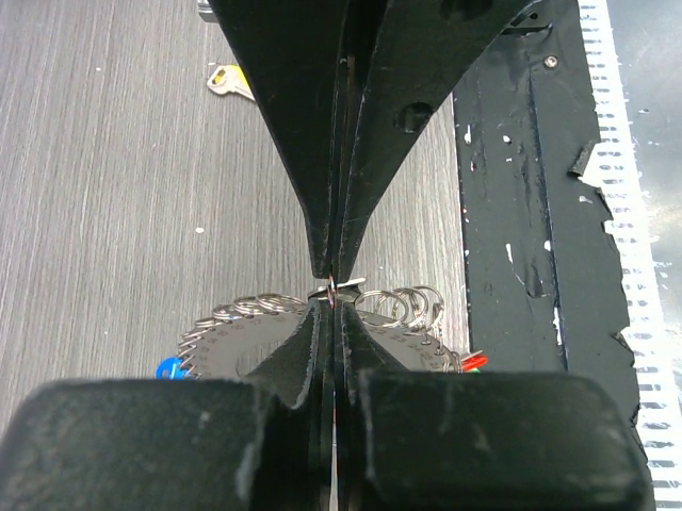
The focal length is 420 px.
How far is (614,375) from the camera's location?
0.866 ft

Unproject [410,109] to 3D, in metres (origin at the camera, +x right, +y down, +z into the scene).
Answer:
(0.015, -0.033, 0.092)

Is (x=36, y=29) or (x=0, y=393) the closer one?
(x=0, y=393)

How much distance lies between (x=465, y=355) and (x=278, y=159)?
0.193 metres

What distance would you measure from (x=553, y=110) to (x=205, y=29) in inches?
11.37

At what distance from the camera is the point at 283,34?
0.231 feet

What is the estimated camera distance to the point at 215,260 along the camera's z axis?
0.298 meters

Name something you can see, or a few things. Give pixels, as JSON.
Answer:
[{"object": "keyring", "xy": [229, 334]}]

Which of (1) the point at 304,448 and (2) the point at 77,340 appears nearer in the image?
(1) the point at 304,448

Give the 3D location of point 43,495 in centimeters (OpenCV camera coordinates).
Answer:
(-2.1, 1.7, 2.9)

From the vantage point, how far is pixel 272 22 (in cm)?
6.8

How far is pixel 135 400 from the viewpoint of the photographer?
33 mm

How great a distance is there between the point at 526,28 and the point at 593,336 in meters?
0.240

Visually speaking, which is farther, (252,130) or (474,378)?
(252,130)

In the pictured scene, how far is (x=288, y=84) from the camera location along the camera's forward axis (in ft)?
0.273

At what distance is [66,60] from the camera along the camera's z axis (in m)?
0.347

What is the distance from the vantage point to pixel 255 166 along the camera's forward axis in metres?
0.315

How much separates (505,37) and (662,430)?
0.986 ft
